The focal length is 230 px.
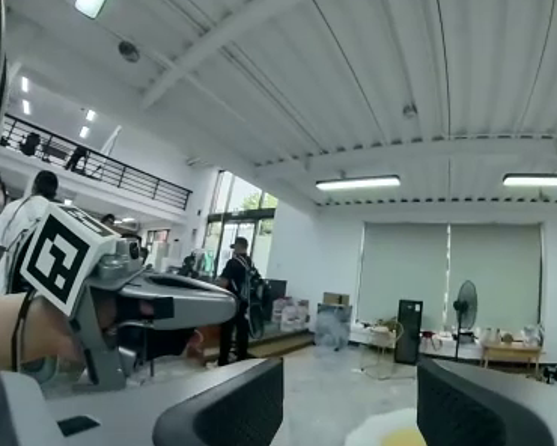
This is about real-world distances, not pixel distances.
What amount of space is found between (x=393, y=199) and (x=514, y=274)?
2.656 m

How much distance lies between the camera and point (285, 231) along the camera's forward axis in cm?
560.5

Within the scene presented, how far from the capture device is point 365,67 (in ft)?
5.087

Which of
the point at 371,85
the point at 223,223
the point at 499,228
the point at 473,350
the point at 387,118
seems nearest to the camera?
the point at 371,85

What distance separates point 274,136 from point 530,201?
4279mm

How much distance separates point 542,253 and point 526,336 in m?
1.495

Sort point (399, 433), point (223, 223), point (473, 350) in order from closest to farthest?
point (399, 433) → point (473, 350) → point (223, 223)

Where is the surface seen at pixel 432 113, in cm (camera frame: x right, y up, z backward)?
(136.8, 109.2, -171.5)

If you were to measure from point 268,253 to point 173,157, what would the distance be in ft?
17.499

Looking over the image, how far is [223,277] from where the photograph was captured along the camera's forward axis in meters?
2.735

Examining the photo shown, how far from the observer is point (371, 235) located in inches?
170.09

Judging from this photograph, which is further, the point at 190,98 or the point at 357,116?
the point at 190,98

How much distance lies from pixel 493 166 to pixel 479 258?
183.7 centimetres

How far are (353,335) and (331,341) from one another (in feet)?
1.613

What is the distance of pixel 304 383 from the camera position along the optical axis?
7.476 feet

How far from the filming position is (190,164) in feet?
29.001

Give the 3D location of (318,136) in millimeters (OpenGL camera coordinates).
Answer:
(440, 1055, -2679)

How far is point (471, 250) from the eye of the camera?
299.5 cm

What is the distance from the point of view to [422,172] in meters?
2.732

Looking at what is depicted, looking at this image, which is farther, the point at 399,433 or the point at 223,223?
the point at 223,223

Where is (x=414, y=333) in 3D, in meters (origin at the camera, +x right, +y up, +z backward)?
(1.966, -1.693, -2.742)

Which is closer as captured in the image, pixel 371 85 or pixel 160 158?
pixel 371 85

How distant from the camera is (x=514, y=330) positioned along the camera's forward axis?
2152 mm
